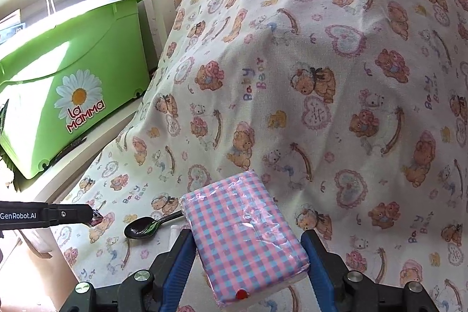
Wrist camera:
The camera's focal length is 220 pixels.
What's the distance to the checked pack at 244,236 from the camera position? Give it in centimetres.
about 10.9 centimetres
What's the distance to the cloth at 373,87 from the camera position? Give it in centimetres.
about 13.4 centimetres
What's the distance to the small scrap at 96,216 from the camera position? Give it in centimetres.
about 18.0 centimetres
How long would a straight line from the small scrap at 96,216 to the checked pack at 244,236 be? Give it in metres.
about 0.169 metres
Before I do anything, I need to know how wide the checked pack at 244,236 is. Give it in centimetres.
about 4.9 centimetres
